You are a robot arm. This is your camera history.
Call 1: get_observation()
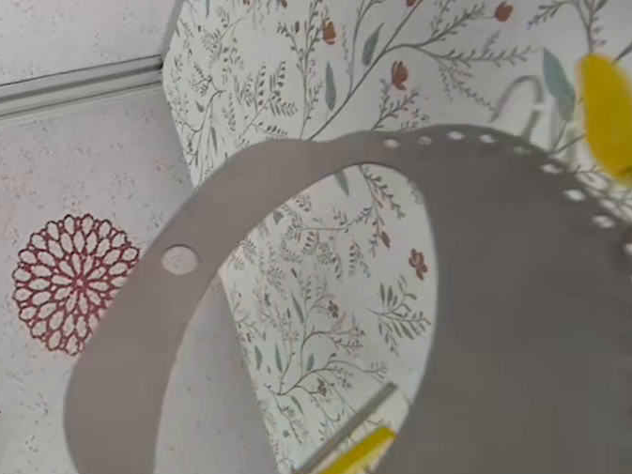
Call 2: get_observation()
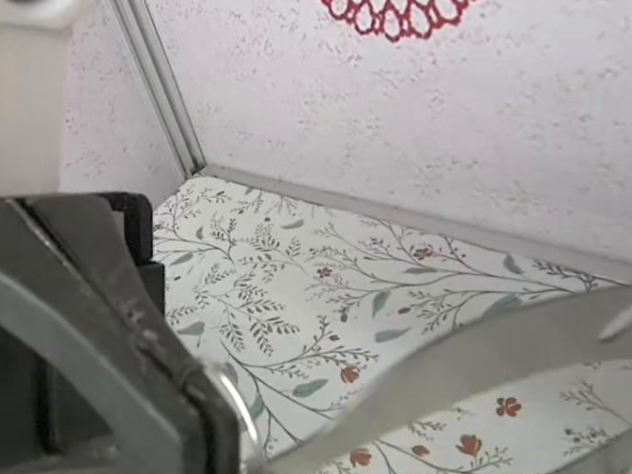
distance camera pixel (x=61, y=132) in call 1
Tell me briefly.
Somewhere near 0.785 metres.
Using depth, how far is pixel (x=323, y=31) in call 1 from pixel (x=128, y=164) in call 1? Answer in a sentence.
It comes to 0.460 metres.
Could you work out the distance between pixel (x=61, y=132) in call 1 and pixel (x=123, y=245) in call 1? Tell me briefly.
Around 0.168 metres.
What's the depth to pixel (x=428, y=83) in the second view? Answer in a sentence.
I'd say 0.617 metres.
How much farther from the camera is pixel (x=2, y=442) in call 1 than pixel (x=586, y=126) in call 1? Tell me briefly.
0.396 metres more distance.
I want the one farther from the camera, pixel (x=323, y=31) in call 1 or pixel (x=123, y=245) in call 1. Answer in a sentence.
That's pixel (x=123, y=245) in call 1.
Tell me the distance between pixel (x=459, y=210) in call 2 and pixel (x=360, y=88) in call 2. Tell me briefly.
Just about 0.151 metres.
